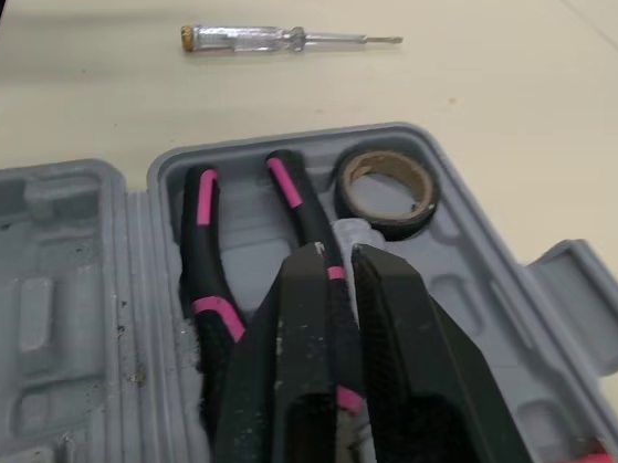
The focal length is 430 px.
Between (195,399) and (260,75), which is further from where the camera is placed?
(260,75)

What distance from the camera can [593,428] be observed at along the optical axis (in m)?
0.125

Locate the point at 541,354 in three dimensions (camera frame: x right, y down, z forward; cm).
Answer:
(7.4, 3.9, 13.7)

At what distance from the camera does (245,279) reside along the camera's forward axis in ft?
0.493

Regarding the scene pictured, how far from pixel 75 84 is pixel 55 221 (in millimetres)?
95

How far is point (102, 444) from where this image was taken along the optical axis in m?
0.106

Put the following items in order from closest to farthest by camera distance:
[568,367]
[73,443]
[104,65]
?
[73,443], [568,367], [104,65]

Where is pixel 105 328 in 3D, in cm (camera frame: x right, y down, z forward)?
(-5.8, 2.8, 12.3)

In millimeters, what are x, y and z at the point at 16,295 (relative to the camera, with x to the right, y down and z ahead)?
(-94, 21, 137)

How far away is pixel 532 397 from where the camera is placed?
0.439ft

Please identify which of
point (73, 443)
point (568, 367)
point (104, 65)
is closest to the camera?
point (73, 443)

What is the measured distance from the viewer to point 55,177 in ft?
0.500

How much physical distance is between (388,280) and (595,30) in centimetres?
33.7

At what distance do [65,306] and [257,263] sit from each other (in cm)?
6.2

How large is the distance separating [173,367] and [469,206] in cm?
12.1

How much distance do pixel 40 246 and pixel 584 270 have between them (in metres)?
0.180

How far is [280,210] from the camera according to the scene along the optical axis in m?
0.170

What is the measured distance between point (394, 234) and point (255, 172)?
0.061 m

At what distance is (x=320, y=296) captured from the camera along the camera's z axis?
7.2 cm

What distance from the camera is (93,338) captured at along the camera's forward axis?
0.420 feet

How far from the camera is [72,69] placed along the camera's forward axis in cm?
21.8

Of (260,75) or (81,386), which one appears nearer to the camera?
(81,386)

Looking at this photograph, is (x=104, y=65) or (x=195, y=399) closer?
(x=195, y=399)
